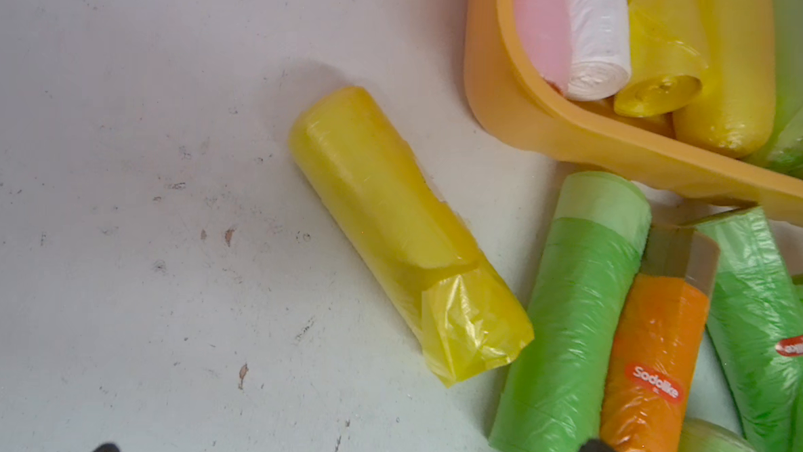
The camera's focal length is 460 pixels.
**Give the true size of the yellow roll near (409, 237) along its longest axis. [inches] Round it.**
5 in

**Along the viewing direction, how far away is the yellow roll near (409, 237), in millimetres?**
201 mm

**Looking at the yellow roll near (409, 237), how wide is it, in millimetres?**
45 mm

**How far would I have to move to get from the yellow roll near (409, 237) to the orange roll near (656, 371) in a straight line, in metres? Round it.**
0.14 m

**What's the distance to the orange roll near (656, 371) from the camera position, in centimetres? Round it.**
22 cm

